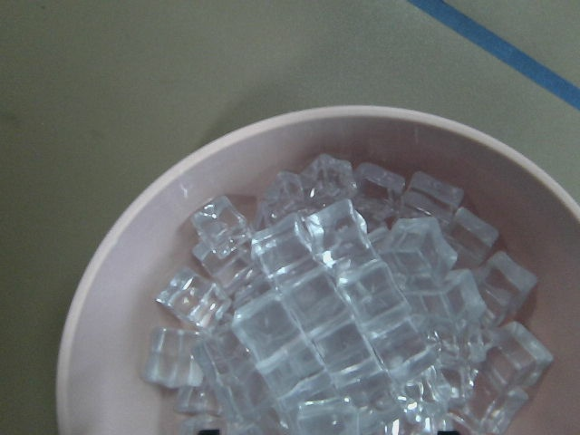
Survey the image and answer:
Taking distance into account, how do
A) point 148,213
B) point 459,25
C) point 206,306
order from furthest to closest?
point 459,25 → point 206,306 → point 148,213

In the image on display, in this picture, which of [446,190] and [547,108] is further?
[547,108]

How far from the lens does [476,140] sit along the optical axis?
13.8cm

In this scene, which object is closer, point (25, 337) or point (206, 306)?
point (206, 306)

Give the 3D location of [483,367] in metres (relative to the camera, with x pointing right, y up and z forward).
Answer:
(0.086, -0.067, 0.186)

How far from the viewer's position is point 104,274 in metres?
0.144

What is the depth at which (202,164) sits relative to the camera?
0.139 metres

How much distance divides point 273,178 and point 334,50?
3.51 inches

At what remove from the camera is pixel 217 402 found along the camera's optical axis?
0.191m

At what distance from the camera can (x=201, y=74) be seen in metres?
0.228

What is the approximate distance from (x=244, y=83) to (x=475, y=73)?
0.416ft

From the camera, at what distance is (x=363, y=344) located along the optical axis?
17.8cm

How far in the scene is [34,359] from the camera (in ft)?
0.775

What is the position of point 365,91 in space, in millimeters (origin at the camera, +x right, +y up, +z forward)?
(41, 69, 230)

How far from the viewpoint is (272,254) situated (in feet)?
0.592

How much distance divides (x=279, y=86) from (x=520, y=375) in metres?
0.183

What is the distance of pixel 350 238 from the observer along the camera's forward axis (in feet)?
0.594

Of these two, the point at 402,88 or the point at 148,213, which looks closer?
the point at 148,213

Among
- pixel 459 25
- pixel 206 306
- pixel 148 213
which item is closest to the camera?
pixel 148 213

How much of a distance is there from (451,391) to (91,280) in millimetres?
157

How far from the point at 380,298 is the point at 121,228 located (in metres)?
0.107

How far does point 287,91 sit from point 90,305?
14.7 centimetres

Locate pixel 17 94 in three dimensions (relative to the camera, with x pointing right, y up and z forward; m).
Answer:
(-0.149, 0.066, 0.227)
